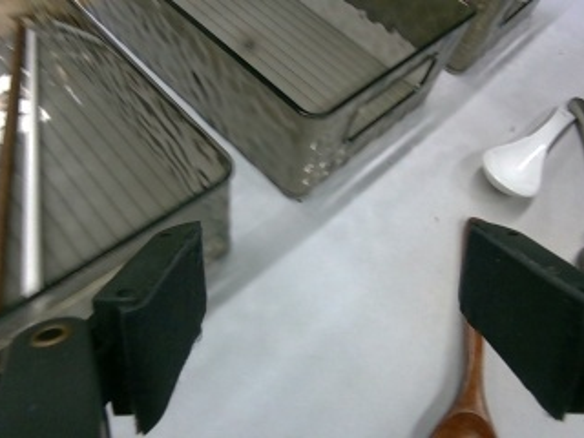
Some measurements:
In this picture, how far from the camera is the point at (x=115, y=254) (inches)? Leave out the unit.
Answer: 5.7
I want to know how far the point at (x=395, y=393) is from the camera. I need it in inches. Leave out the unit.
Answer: 8.0
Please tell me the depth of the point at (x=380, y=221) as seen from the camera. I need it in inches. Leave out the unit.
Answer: 9.9
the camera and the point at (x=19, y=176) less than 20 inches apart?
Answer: Yep.
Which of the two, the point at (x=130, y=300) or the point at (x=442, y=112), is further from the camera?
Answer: point at (x=442, y=112)
